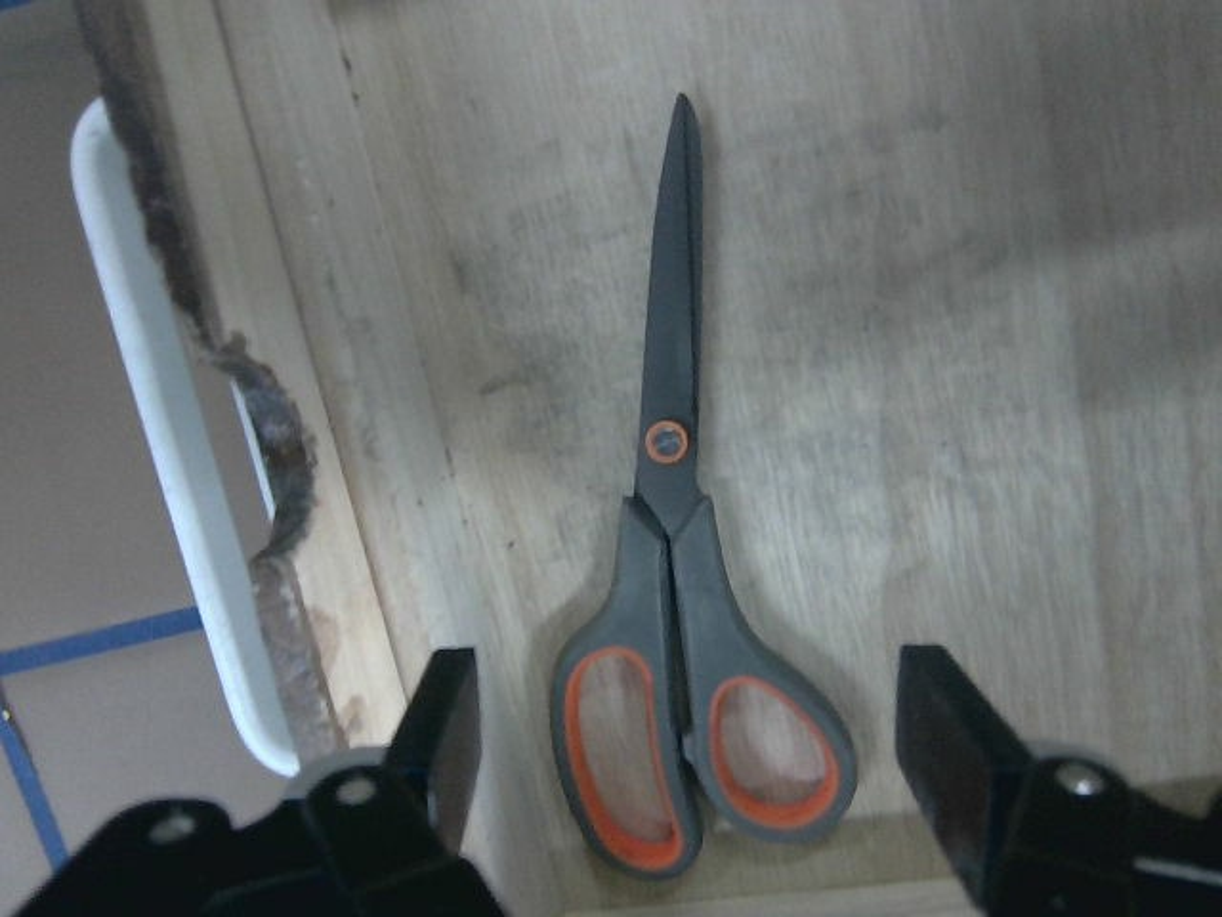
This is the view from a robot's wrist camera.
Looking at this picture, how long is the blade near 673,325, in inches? It comes to about 4.0 in.
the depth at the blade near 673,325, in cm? It's about 21.6 cm away.
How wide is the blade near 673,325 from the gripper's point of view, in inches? Approximately 0.5 in.
